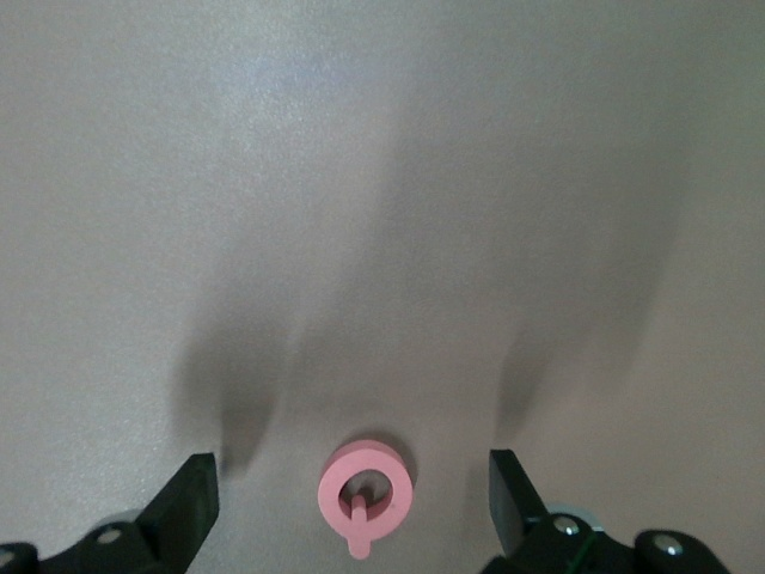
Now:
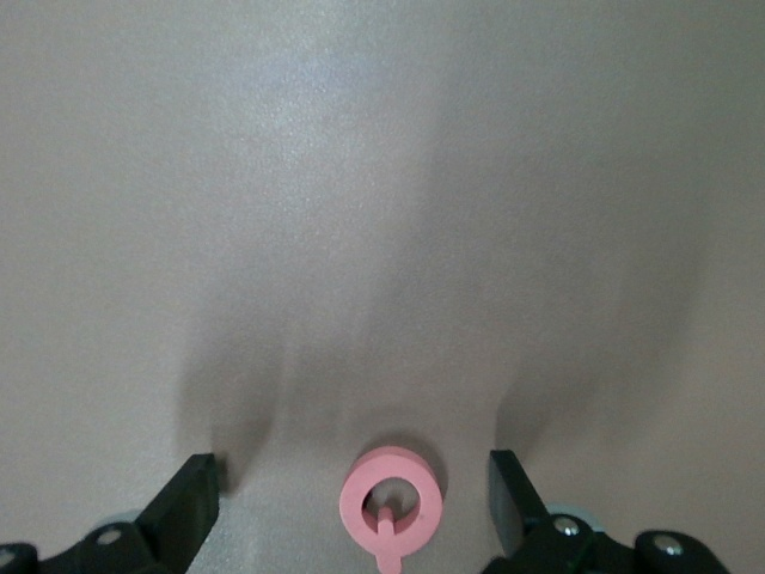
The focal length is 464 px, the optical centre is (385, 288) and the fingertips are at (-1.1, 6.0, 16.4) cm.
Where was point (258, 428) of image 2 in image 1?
[251, 425]
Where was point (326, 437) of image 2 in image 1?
[309, 429]
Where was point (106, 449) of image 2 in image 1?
[104, 448]
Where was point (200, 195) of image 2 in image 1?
[199, 187]
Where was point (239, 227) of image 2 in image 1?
[236, 218]
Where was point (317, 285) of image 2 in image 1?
[310, 274]
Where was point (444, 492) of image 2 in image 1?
[414, 481]
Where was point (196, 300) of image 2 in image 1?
[193, 291]
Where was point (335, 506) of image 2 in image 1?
[315, 495]
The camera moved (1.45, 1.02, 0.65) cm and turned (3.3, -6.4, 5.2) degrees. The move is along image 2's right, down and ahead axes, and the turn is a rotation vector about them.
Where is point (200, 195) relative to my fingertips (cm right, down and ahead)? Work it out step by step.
In image 1: (199, 187)
Lens distortion: small
With the camera's turn undone = (199, 187) rotated by (-3.3, 6.4, -5.2) degrees = (252, 232)
Disparity in x = 252 - 200 = 52 px
Pixels from centre = 252 - 385 = -133 px
Depth = (focal length × move right - pixels from centre × move ahead) / disparity = (464 × 1.45 - (-133) × 0.65) / 52 = (672.8 - (-86.45)) / 52 = 759.25 / 52 = 14.6 cm
Right of the camera = (x - centre x) × depth / focal length = (200 - 385) × 14.6 / 464 = -5.8 cm
Down from the camera = (y - centre y) × depth / focal length = (195 - 288) × 14.6 / 464 = -2.9 cm
Offset = (right, down, depth) - fingertips = (-5.8, -2.9, 14.6) - (-1.1, 6.0, 16.4) = (-4.7, -8.9, -1.8) cm
If I closed now, would that point be between the fingertips? no
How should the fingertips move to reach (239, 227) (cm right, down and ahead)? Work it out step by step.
In image 1: (236, 218)
Lens distortion: small
With the camera's turn undone = (236, 218) rotated by (-3.3, 6.4, -5.2) degrees = (288, 258)
Disparity in x = 288 - 239 = 49 px
Pixels from centre = 288 - 385 = -97 px
Depth = (focal length × move right - pixels from centre × move ahead) / disparity = (464 × 1.45 - (-97) × 0.65) / 49 = (672.8 - (-63.05)) / 49 = 735.85 / 49 = 15.0 cm
Right of the camera = (x - centre x) × depth / focal length = (239 - 385) × 15.0 / 464 = -4.7 cm
Down from the camera = (y - centre y) × depth / focal length = (227 - 288) × 15.0 / 464 = -2.0 cm
Offset = (right, down, depth) - fingertips = (-4.7, -2.0, 15.0) - (-1.1, 6.0, 16.4) = (-3.6, -8.0, -1.4) cm
If I closed now, would that point be between the fingertips? no
